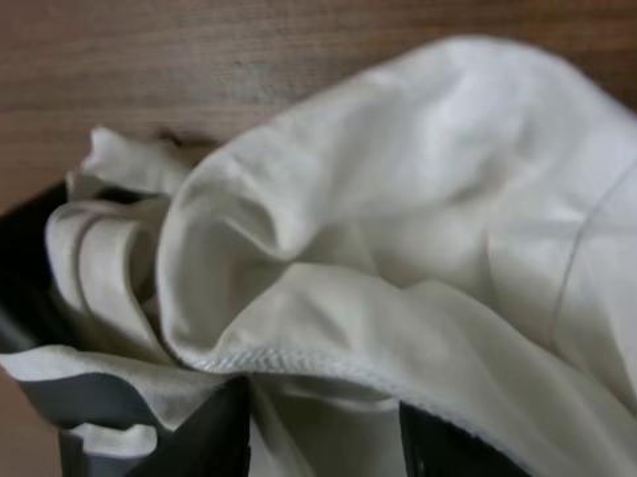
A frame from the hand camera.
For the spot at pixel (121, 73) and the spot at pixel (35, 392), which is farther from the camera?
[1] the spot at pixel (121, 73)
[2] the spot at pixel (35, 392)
1
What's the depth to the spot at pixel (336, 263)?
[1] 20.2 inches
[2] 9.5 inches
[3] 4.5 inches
3
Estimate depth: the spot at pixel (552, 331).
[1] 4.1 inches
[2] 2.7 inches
1
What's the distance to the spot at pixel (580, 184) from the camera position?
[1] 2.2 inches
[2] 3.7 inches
2
